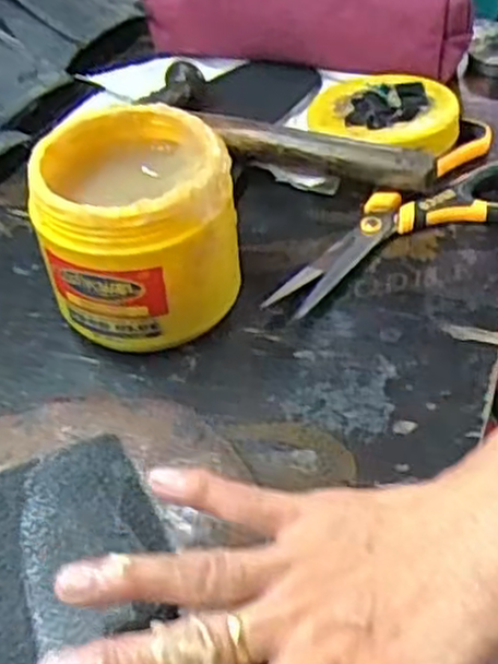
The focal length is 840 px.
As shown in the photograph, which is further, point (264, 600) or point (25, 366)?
point (25, 366)

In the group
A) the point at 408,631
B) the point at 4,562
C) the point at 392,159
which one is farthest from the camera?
the point at 392,159

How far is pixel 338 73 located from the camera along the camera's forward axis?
1.946 ft

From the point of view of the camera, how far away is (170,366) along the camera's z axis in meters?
0.420

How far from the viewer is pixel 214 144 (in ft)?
1.306

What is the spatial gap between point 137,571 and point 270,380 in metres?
0.153

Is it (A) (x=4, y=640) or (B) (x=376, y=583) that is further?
(A) (x=4, y=640)

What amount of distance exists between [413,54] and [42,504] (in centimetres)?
39.4

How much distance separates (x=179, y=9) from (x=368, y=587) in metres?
0.459

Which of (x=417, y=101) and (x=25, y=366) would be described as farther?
(x=417, y=101)

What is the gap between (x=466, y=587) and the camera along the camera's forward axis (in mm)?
246

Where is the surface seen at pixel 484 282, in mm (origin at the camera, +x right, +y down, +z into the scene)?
(124, -26, 443)

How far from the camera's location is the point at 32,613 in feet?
0.972

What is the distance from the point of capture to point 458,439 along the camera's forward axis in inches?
14.65

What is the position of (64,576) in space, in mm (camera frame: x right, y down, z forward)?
(-62, 81, 274)

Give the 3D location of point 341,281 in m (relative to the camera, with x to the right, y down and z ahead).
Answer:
(0.049, -0.026, 0.447)

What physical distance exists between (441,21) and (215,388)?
0.308 metres

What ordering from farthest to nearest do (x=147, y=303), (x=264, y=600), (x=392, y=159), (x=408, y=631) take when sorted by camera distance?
(x=392, y=159) > (x=147, y=303) > (x=264, y=600) > (x=408, y=631)

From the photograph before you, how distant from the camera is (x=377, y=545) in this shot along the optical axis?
269 mm

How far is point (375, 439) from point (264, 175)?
0.695 ft

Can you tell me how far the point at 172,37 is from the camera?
2.012 ft

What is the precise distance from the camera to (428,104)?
520 mm

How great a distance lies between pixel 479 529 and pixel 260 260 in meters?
0.249
